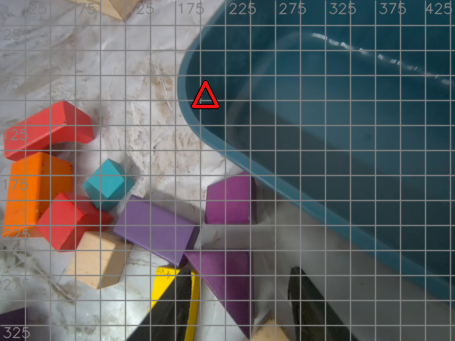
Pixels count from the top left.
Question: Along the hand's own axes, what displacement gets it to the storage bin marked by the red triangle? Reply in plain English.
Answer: Seen from the gripper's frame, the fingertips reach the storage bin marked by the red triangle by moving 2.7 cm to the left, 6.9 cm up and 8.6 cm forward.

